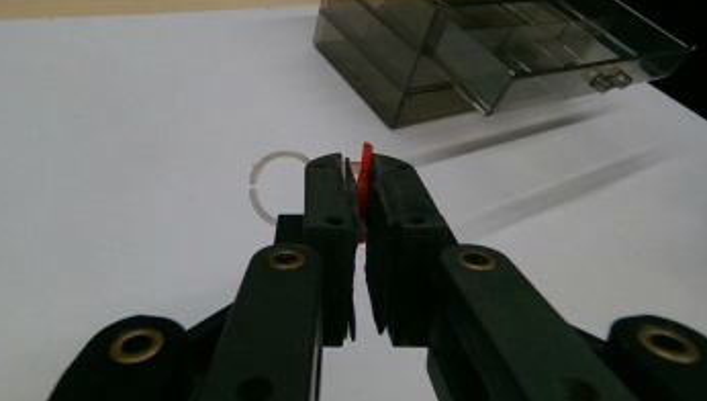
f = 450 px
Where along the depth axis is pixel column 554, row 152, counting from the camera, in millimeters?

394

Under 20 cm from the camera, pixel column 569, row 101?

No

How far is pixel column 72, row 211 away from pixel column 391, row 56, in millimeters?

238

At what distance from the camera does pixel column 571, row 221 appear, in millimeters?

335

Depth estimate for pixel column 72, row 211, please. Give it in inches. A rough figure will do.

9

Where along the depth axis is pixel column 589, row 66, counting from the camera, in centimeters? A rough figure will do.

29

